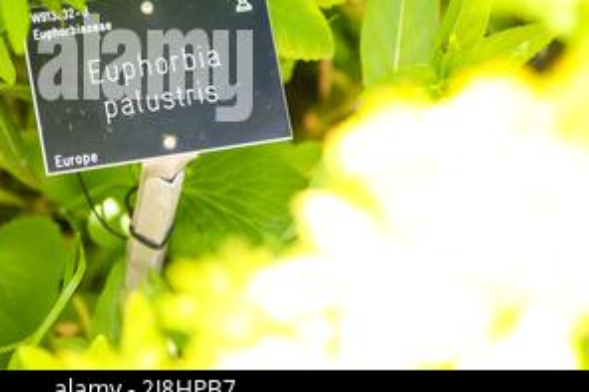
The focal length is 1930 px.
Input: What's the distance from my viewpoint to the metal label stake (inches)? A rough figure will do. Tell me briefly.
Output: Somewhere near 31in.
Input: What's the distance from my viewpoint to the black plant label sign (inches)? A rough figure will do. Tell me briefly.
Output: Somewhere near 30in.
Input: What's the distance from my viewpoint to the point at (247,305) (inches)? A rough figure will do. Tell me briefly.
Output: Somewhere near 26in.
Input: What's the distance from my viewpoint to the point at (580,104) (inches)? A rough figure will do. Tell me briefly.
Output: Somewhere near 23in.
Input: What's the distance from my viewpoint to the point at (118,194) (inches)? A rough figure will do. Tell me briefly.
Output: Somewhere near 35in.
